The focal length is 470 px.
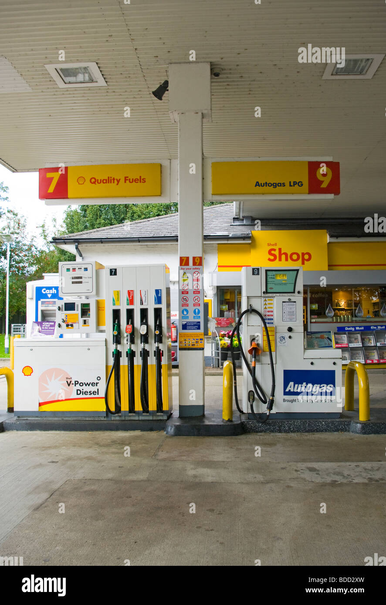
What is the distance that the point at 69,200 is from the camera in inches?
291

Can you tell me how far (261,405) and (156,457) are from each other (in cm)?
195

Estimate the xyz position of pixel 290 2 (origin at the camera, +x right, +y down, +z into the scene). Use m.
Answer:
(1.10, -3.37, 5.25)

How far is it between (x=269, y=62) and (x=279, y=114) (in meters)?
1.67

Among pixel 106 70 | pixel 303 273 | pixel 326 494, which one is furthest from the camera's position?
pixel 303 273

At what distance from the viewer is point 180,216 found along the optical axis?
22.1ft

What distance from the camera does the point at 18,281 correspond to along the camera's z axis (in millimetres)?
36156

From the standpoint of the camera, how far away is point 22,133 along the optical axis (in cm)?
874

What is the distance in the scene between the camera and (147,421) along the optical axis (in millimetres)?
6766

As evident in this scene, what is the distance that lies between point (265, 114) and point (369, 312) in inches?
316

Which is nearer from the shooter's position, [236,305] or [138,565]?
[138,565]

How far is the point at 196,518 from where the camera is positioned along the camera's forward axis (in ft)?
12.3

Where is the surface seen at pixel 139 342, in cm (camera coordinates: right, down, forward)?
(-79, 59, 688)

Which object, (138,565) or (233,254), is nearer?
(138,565)

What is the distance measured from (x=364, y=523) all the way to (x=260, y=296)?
3.70m

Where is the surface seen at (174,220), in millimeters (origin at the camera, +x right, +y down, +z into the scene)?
(-726, -3128, 17875)

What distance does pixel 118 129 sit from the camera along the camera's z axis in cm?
864

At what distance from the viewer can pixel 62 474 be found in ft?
16.0

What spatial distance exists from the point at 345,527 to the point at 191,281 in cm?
391

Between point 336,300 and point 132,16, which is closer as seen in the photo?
point 132,16

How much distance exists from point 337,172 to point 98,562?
616 cm

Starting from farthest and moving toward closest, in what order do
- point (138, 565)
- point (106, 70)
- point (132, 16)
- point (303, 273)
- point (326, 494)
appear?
1. point (303, 273)
2. point (106, 70)
3. point (132, 16)
4. point (326, 494)
5. point (138, 565)

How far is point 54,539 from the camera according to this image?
339cm
